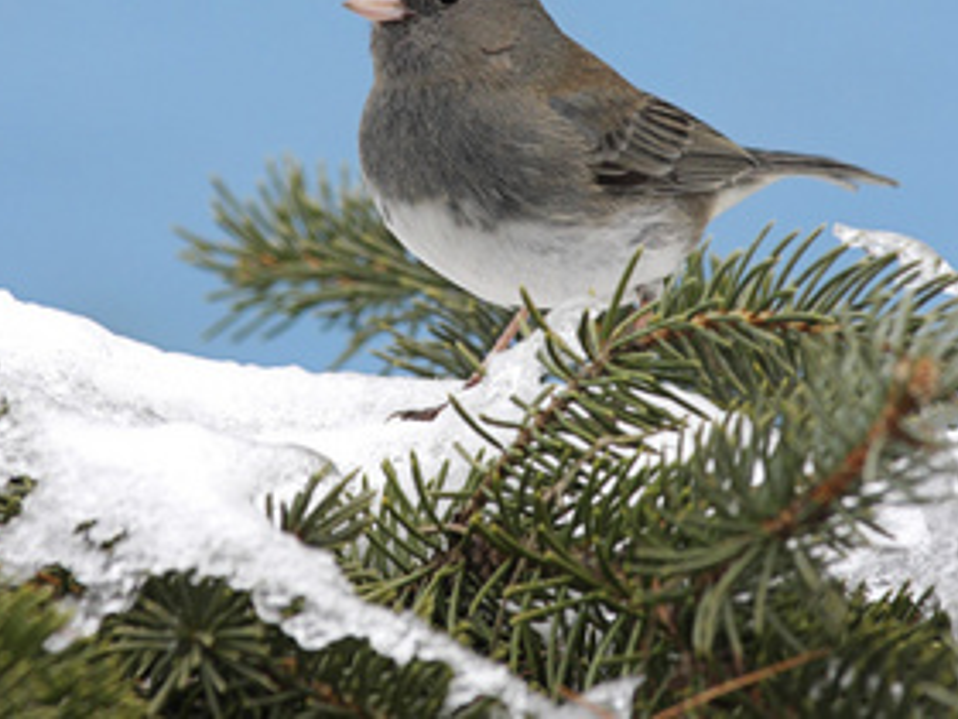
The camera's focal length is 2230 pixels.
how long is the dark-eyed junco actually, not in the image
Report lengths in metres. Approximately 0.140 meters.
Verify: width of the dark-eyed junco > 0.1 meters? Nope.
